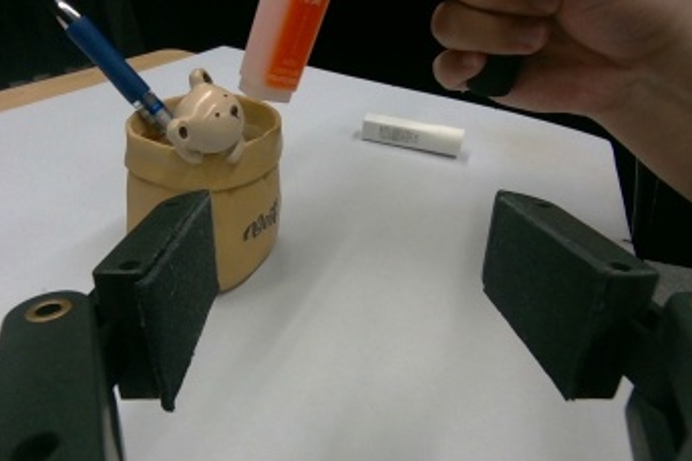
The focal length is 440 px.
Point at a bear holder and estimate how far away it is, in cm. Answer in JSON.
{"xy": [214, 156], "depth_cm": 18.2}
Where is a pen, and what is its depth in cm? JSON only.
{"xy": [81, 29], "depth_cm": 18.3}
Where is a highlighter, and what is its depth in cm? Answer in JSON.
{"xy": [276, 27], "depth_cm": 17.6}
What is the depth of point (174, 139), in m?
0.164
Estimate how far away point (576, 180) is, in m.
0.377
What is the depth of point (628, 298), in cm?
7.4
